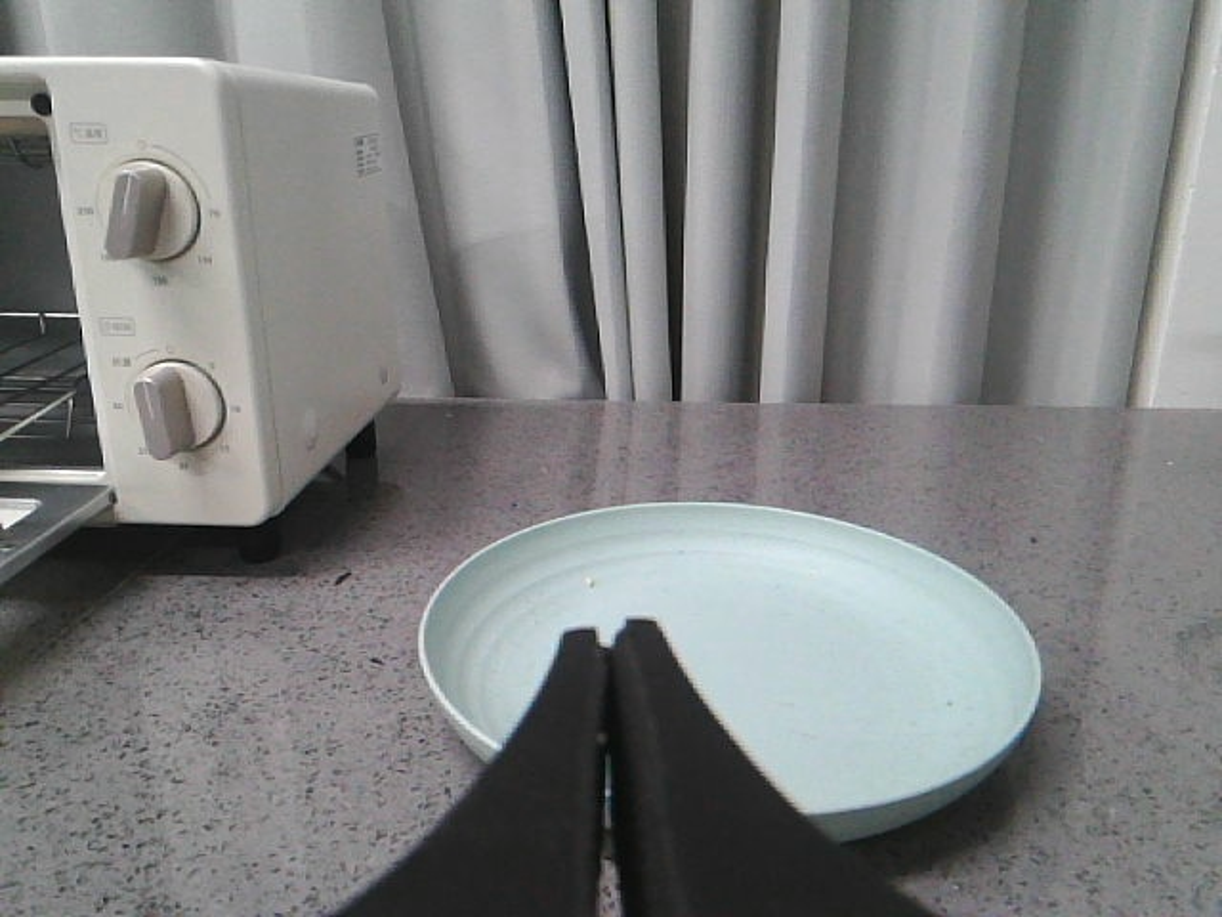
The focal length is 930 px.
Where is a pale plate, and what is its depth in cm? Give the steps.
Pixel: (867, 669)
Edges: (438, 588), (1028, 722)
Span in pixels = sqrt((1028 - 438)**2 + (722 - 588)**2) = 605 px
Real span ~ 19.3 cm
Depth = focal length * real span / span in pixels = 930 * 19.3 / 605 = 29.7 cm
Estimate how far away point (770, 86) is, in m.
0.650
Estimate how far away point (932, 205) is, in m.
0.645
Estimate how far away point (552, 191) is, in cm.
66.3
